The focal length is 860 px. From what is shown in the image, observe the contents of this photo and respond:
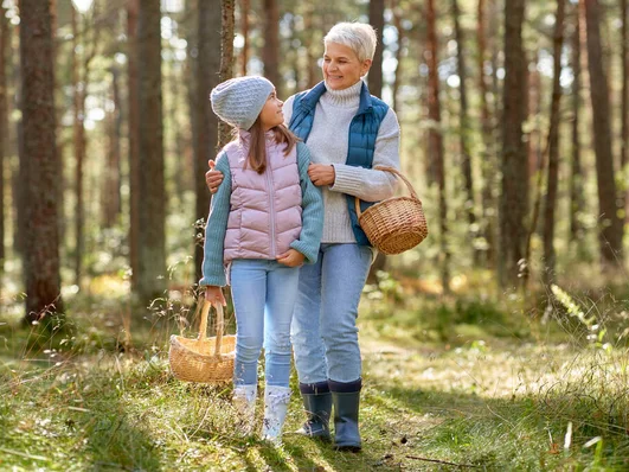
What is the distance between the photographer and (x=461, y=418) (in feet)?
17.0

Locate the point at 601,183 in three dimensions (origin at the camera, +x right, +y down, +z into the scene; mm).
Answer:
(5203, -957, 15591)

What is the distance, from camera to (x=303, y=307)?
4.95m

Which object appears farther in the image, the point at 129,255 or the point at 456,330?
the point at 129,255

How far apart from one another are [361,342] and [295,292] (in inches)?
221

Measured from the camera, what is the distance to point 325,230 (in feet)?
15.7

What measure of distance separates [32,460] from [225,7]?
3754 millimetres

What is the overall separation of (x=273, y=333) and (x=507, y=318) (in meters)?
6.93

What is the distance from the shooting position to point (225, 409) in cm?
460

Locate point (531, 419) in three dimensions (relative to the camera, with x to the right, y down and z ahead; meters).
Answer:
(1.15, 0.97, 4.54)

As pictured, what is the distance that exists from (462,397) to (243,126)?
307 cm

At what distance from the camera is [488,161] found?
1946 centimetres

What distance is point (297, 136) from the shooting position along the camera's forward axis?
4826 millimetres

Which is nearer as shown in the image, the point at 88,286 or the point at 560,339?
the point at 560,339

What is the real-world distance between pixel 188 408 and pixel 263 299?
2.27ft

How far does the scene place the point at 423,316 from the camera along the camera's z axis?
1182cm

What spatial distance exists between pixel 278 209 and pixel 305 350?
917mm

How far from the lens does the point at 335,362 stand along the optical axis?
15.6 feet

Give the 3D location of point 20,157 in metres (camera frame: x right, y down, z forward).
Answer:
(-4.31, -1.16, 12.74)

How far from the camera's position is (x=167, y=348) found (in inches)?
220

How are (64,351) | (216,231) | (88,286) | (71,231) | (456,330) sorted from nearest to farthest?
(216,231) < (64,351) < (456,330) < (88,286) < (71,231)

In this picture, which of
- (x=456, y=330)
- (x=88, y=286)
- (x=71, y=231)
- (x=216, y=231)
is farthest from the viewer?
(x=71, y=231)

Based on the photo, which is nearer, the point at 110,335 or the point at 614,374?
the point at 614,374
